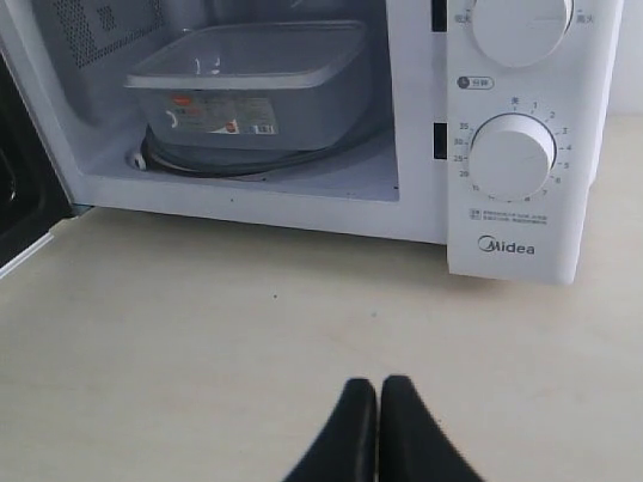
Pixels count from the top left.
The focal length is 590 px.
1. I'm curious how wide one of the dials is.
About 4 centimeters across.
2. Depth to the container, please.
It's 43 centimeters away.
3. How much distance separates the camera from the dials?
Depth: 31 centimeters.
